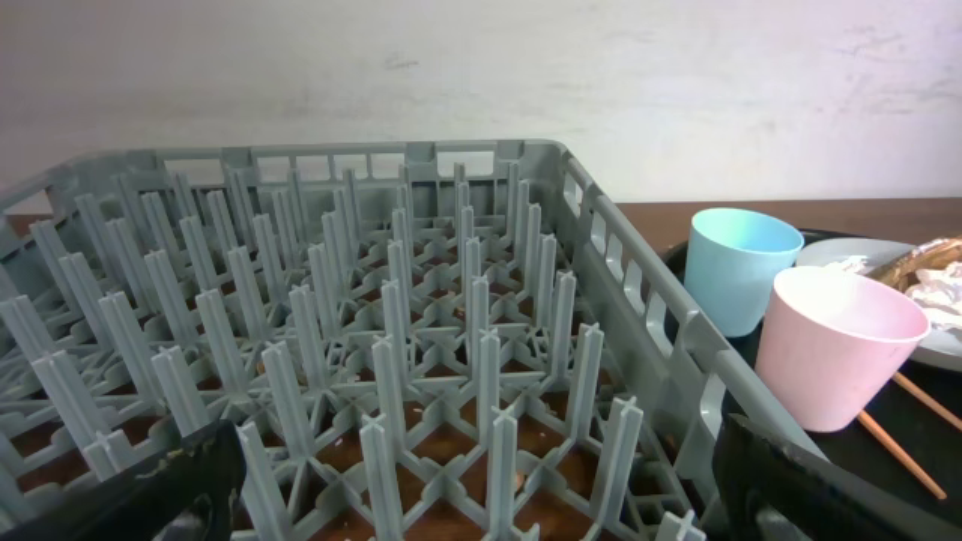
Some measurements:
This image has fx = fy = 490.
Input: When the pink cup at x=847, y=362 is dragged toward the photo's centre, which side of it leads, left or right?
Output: left
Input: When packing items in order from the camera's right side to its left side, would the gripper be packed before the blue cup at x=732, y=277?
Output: no
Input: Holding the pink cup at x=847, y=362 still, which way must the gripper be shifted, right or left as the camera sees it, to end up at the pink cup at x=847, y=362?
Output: right
